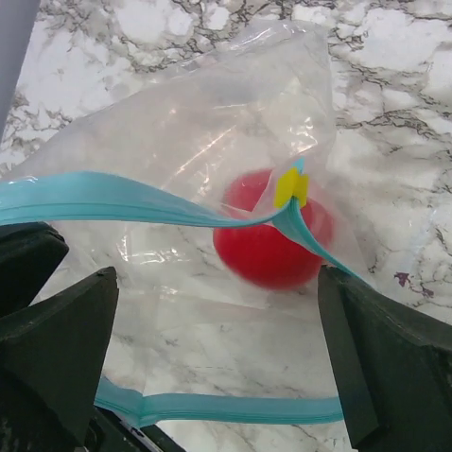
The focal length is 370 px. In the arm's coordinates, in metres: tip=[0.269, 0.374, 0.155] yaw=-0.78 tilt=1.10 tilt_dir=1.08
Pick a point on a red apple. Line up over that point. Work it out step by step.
Red apple: pixel (290, 265)
Going straight down, the gripper lands at: (292, 279)
Offset right in the picture: about 0.001 m
Offset up in the picture: about 0.008 m
Picture right, in the arm's axes = (cos(yaw), sin(yaw)) = (cos(-0.78), sin(-0.78)) = (0.711, -0.703)
Picture up, in the arm's axes = (-sin(yaw), cos(yaw)) = (0.703, 0.711)
Move = offset right * picture right + offset up * picture up = 0.001 * (0.711, -0.703) + 0.008 * (0.703, 0.711) = (0.006, 0.005) m
New position = tip + move = (0.269, 0.374) + (0.006, 0.005) = (0.275, 0.379) m
Length of the move = sqrt(0.006^2 + 0.005^2) = 0.008 m
Already lined up (within 0.02 m)? 0.008 < 0.02, so yes
